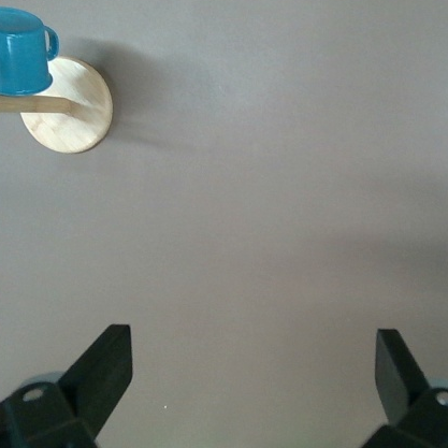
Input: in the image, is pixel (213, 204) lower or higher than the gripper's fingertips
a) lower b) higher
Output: b
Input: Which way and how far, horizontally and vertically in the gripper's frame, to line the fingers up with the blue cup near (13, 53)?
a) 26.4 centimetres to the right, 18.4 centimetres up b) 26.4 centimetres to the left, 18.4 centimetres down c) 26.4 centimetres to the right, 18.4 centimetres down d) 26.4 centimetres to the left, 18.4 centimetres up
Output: d
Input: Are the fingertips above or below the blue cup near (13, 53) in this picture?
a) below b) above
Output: a
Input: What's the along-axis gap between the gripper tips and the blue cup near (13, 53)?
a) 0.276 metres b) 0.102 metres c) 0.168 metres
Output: a
